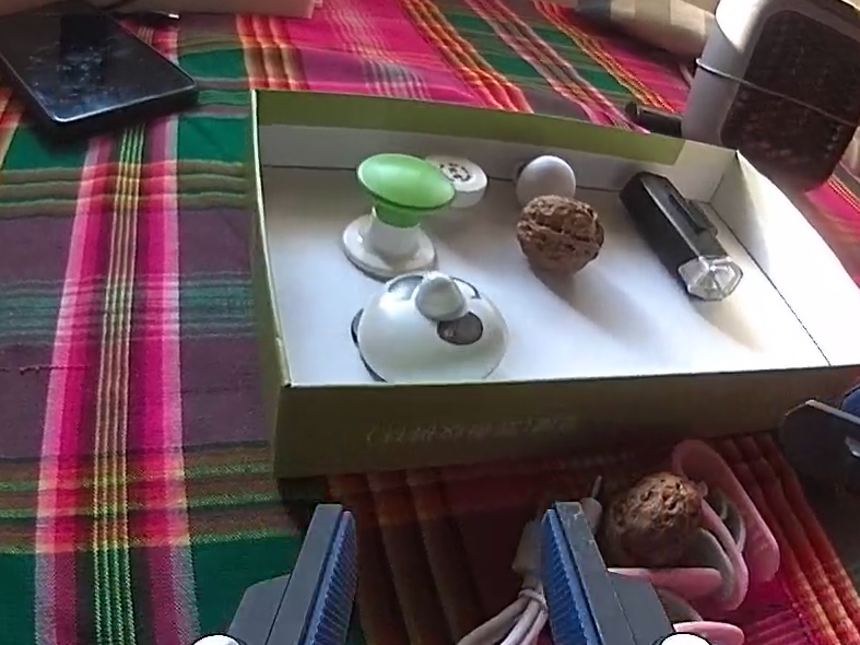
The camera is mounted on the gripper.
Suppose the camera sits at the origin with axes x right, y down, z forward. Where, in m, is the phone?
(-0.180, -0.139, 0.269)
x, y, z in m of the walnut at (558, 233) relative to the camera (x right, y down, z forward)?
(0.041, -0.043, 0.239)
Express the location of the green knob relative to the camera as a 3D vector in m, with the axes being x right, y down, z forward.
(-0.013, -0.053, 0.213)
